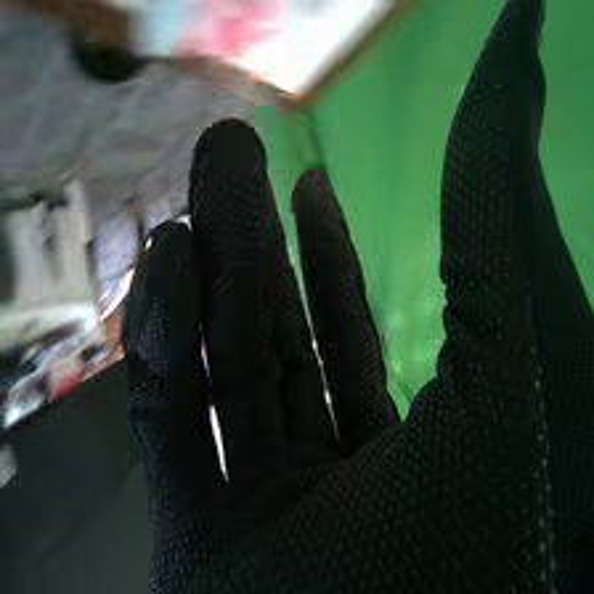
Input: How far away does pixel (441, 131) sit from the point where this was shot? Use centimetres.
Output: Roughly 46.1 cm
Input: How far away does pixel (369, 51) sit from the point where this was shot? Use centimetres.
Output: Roughly 44.8 cm
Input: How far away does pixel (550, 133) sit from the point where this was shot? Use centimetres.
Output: Roughly 40.6 cm
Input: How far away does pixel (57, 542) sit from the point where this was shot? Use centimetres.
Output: Roughly 57.6 cm
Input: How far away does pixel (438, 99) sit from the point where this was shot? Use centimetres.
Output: Roughly 44.7 cm
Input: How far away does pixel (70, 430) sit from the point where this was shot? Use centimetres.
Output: Roughly 62.3 cm
